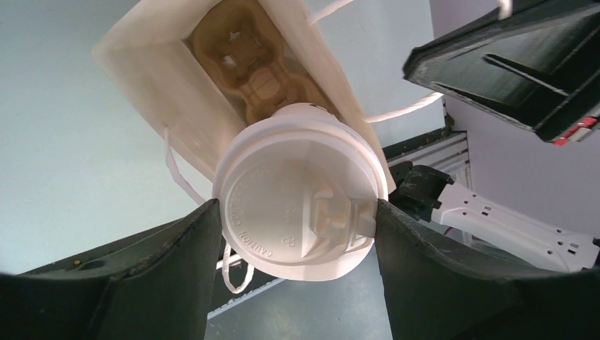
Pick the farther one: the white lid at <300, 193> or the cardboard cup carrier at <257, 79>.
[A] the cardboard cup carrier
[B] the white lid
A
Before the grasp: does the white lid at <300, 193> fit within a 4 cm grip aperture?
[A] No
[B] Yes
A
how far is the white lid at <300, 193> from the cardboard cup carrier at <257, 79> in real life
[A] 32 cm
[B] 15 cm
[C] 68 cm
A
